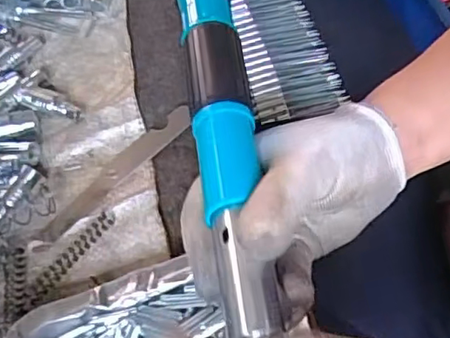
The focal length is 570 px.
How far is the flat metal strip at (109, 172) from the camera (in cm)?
44.2
